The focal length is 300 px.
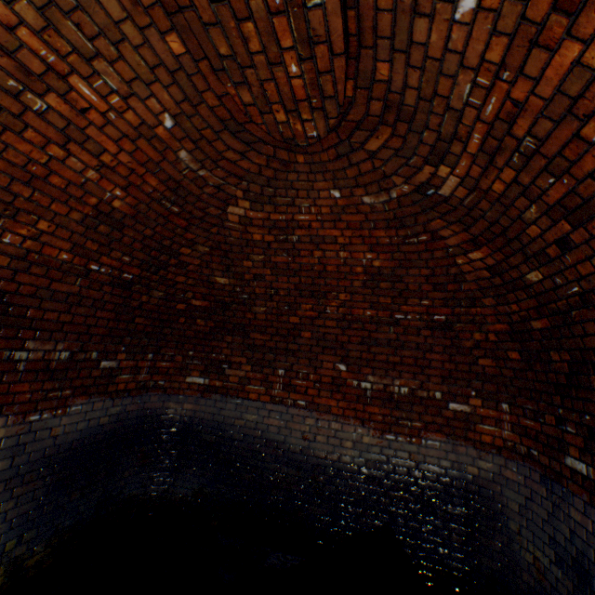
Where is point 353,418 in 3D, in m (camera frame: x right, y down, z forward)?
(0.71, 1.53, 3.76)

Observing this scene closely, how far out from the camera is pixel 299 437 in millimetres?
3879

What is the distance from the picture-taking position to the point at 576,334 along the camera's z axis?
2152 millimetres

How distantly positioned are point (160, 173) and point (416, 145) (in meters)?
2.14

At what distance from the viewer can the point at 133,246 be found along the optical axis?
3107mm

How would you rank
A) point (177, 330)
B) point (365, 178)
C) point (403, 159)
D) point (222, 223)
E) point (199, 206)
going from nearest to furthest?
point (403, 159) < point (365, 178) < point (199, 206) < point (222, 223) < point (177, 330)

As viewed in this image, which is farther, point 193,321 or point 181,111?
point 193,321

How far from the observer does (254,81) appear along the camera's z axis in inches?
73.7

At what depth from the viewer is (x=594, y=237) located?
1.68 metres

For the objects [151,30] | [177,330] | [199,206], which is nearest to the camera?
[151,30]

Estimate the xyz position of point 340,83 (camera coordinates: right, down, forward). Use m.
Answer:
(0.26, -1.30, 1.81)

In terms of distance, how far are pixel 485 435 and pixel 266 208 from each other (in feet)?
11.4

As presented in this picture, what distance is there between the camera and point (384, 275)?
3.47 meters

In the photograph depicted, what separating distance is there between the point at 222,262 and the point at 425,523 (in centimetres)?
392

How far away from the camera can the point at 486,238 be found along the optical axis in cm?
256

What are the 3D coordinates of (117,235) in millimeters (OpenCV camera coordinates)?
(-1746, -600, 2887)

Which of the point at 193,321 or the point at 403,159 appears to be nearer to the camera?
the point at 403,159

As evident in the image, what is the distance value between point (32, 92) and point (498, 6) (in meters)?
2.46

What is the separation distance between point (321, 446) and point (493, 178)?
340cm

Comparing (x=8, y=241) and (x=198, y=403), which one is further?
(x=198, y=403)

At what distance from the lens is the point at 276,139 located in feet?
7.80

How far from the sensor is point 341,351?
3.87 meters

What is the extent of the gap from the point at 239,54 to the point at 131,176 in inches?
55.2
